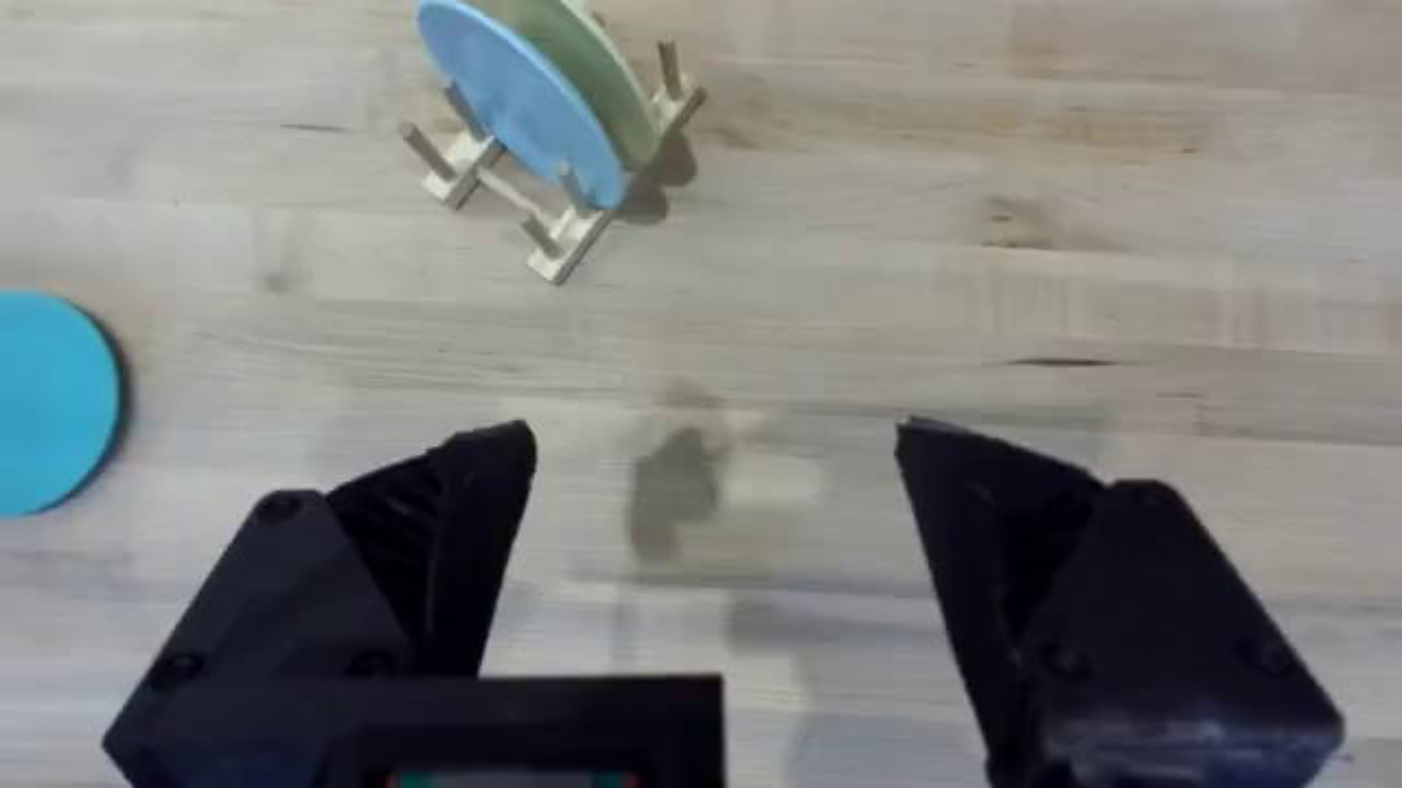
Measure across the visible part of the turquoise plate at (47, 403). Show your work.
Real span: about 10.4 cm
Opposite edges: (65, 298), (65, 502)
Apparent span = 502 - 298 = 204 px
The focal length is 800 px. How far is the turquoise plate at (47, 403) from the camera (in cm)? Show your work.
Depth = focal length * real span / apparent span = 800 * 10.4 / 204 = 40.8 cm
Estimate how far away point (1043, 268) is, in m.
0.41
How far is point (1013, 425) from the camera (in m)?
0.41
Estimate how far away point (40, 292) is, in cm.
41.7
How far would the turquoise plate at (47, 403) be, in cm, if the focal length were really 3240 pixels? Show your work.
Depth = focal length * real span / apparent span = 3240 * 10.4 / 204 = 165.2 cm
